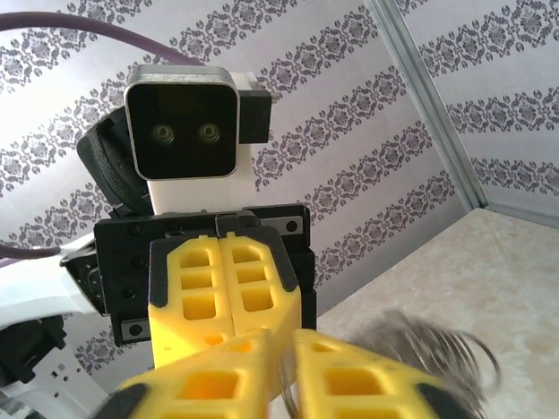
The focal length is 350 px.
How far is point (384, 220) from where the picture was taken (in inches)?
32.41

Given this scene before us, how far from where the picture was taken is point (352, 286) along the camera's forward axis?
2.757ft

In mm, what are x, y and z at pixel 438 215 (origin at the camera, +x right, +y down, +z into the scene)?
(383, 14, 844)

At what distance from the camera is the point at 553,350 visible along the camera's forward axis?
0.435 meters

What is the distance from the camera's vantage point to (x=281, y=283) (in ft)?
0.404

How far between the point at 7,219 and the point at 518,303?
3.000 ft

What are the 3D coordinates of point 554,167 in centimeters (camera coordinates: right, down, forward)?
(46.7, -7.1, 58.9)

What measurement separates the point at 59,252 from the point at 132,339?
19.2cm

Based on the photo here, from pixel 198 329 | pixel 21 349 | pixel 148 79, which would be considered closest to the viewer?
pixel 198 329

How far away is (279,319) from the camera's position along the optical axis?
10.9cm

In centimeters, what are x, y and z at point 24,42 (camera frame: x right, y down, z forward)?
(-45.8, -30.0, 63.3)

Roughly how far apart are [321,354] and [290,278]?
51mm

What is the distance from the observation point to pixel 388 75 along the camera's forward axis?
0.756 m

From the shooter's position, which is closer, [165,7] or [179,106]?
[179,106]

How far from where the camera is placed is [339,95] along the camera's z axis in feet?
2.454

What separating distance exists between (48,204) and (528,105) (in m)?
0.884

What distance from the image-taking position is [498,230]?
0.689 meters

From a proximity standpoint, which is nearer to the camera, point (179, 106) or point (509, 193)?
point (179, 106)

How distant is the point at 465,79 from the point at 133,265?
70.2 centimetres

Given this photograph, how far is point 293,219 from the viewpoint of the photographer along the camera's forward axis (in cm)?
18.5

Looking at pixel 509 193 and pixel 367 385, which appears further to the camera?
pixel 509 193

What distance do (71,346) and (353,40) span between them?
34.85 inches

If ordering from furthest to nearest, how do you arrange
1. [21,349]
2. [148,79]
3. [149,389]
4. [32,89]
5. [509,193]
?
[509,193], [32,89], [21,349], [148,79], [149,389]
